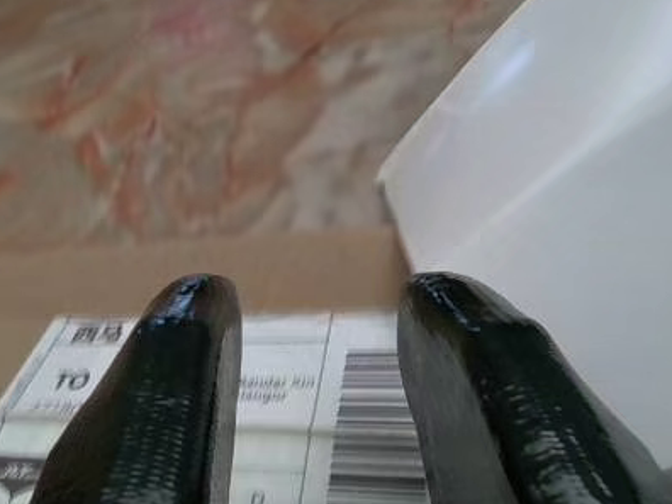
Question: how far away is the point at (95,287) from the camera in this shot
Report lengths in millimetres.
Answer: In camera coordinates, the point at (95,287) has a depth of 179 millimetres.

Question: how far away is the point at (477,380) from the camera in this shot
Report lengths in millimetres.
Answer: In camera coordinates, the point at (477,380) has a depth of 72 millimetres.

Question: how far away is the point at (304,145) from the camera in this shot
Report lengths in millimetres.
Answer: In camera coordinates, the point at (304,145) has a depth of 216 millimetres.

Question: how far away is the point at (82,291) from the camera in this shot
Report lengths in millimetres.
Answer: In camera coordinates, the point at (82,291) has a depth of 179 millimetres.

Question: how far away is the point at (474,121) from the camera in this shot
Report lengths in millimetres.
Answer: In camera coordinates, the point at (474,121) has a depth of 166 millimetres.

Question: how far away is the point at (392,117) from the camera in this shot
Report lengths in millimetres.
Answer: In camera coordinates, the point at (392,117) has a depth of 216 millimetres.

